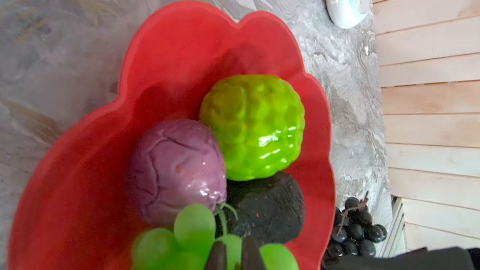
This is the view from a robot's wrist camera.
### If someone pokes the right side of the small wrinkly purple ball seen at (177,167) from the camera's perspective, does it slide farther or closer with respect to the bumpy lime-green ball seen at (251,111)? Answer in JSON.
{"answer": "farther"}

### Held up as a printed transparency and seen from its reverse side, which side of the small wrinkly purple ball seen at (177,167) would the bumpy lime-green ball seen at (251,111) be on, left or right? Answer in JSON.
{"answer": "left"}

